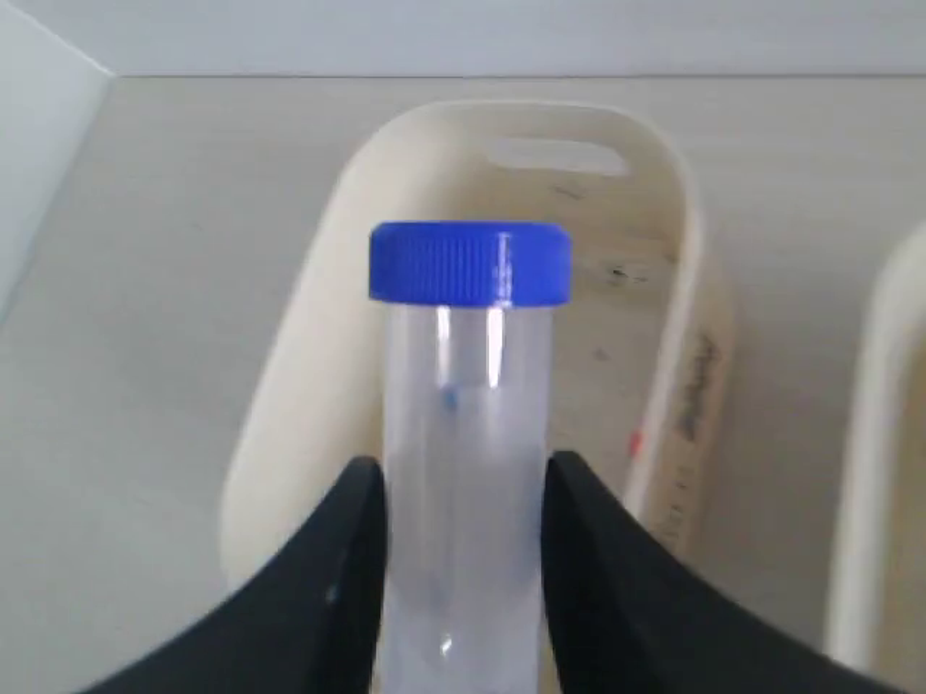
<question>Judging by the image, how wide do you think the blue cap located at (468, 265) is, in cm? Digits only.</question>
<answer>1</answer>
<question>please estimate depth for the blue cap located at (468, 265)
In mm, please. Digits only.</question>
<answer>96</answer>
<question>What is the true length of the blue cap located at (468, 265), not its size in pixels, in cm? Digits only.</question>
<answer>3</answer>
